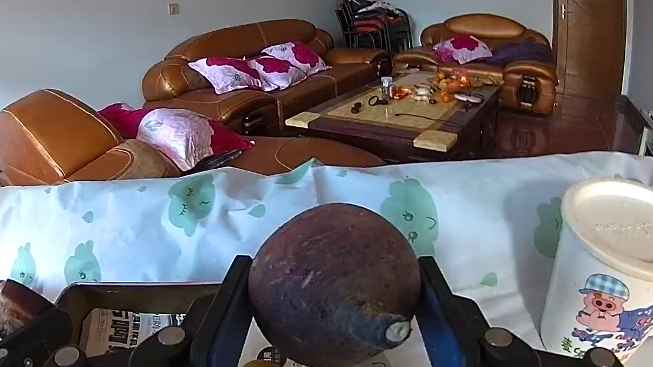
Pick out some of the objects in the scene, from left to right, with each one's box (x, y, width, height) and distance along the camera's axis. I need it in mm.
pink floral pillow: [136, 108, 118, 64], 1290 mm
brown leather sofa: [142, 19, 245, 116], 2289 mm
pink floral pillow: [189, 56, 75, 38], 2301 mm
pink floral pillow: [248, 55, 59, 36], 2598 mm
pink floral pillow: [262, 41, 65, 34], 2997 mm
wooden coffee table: [285, 71, 215, 91], 1485 mm
brown leather sofa: [393, 13, 165, 102], 2755 mm
pink floral pillow: [433, 35, 59, 29], 3171 mm

